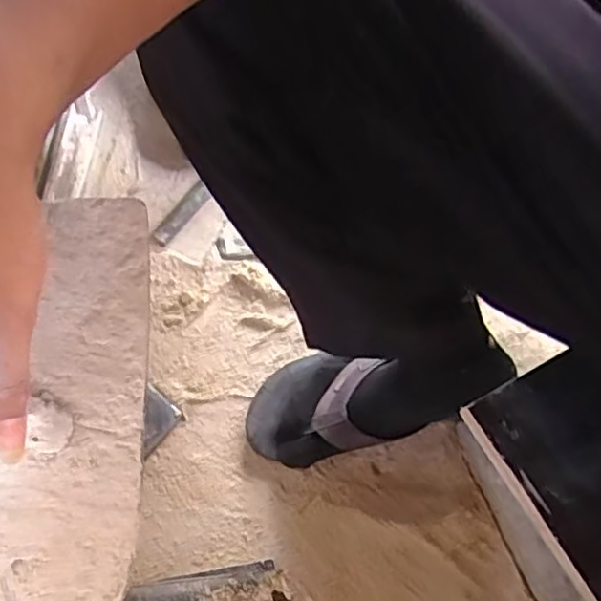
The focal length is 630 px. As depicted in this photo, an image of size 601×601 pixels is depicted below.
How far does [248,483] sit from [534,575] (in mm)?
285

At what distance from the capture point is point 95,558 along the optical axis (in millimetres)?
309

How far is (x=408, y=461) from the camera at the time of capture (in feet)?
2.21

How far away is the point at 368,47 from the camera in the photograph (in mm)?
387

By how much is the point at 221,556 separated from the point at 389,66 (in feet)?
1.50

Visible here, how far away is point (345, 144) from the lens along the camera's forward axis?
40.5 cm

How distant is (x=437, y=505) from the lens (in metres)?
0.65

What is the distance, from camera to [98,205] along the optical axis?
318 mm

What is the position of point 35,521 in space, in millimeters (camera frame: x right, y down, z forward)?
(-145, 121, 313)

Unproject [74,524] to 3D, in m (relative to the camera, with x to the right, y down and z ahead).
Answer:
(-0.123, 0.121, 0.312)

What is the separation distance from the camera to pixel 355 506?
0.65 meters

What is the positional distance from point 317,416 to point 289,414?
0.093ft

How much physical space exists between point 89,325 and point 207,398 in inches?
14.56

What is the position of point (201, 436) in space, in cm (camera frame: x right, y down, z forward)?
(-10.8, 14.9, 65.7)

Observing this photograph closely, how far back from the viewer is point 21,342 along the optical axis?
0.796ft

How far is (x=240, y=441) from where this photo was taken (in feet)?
2.17
